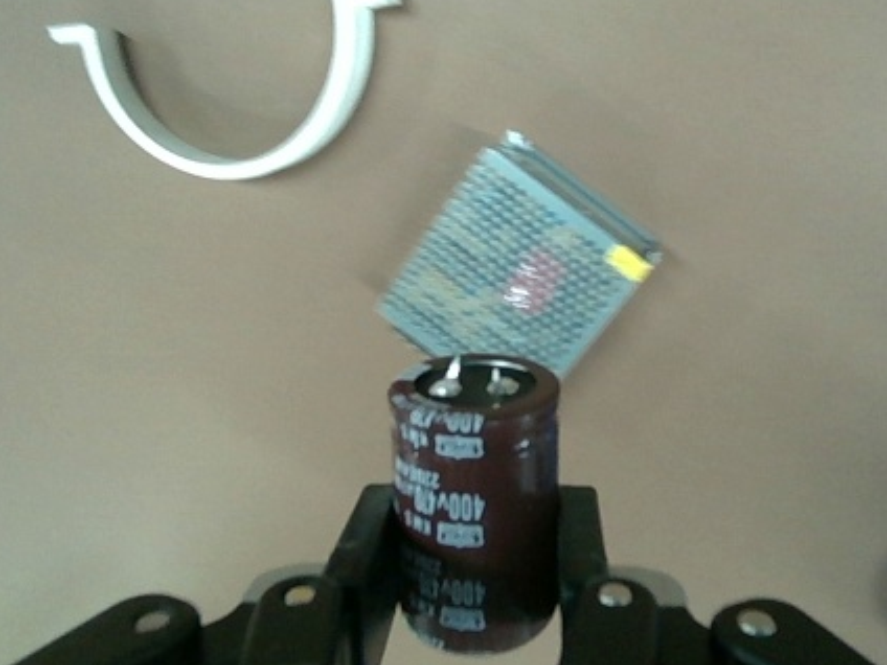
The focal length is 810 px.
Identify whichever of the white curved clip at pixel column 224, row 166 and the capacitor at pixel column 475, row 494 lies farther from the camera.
white curved clip
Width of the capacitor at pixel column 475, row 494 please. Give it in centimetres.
2.8
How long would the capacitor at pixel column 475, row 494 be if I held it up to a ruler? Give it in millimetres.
50
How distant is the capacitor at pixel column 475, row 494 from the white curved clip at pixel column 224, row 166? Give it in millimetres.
368
